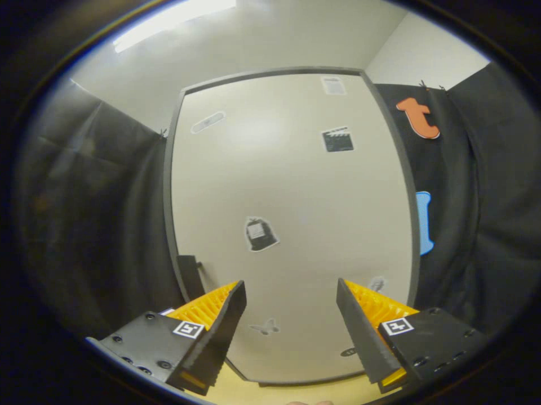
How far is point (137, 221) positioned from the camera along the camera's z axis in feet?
2.024

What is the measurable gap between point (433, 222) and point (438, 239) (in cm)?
8.9

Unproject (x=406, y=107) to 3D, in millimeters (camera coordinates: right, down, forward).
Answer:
(590, -516, 561)

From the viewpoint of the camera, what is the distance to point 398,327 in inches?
2.07

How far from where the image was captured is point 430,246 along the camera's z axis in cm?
52.3

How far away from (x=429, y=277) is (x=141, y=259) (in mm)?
1217

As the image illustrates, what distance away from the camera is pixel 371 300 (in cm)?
9.6

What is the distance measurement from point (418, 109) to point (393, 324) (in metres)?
0.954

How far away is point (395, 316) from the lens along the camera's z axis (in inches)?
2.68

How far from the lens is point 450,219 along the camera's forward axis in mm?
480

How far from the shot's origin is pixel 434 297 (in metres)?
0.486

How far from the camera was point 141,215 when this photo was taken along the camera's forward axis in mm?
636

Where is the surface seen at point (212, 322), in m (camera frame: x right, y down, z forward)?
(-0.039, 0.081, 0.085)

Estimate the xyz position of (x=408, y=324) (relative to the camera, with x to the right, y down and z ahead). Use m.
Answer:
(0.065, 0.070, 0.051)

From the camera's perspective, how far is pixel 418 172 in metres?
0.553
